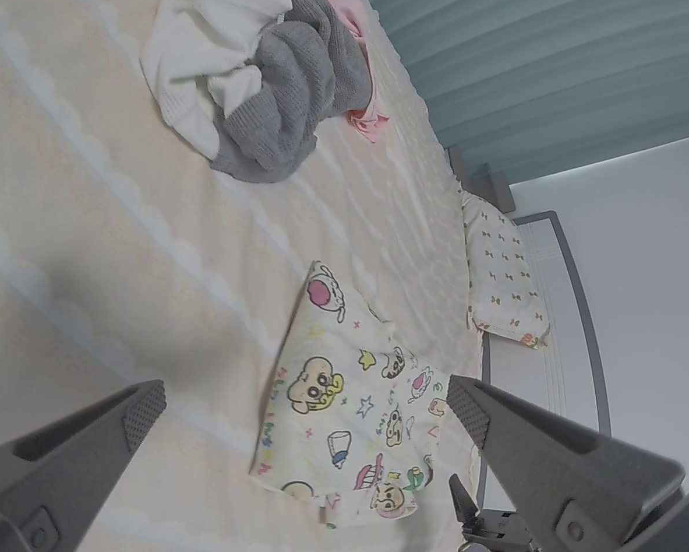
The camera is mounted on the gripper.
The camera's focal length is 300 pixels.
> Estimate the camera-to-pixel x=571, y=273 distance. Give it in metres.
around 1.196 metres
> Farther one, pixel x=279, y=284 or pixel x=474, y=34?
pixel x=474, y=34
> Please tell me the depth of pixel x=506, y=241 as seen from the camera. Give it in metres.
around 1.278 metres
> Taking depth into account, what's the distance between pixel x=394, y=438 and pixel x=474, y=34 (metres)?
around 1.540 metres
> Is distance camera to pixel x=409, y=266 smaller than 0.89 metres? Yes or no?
yes
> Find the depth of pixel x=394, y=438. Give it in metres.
around 0.326 metres
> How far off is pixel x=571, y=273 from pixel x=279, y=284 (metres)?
around 1.421 metres
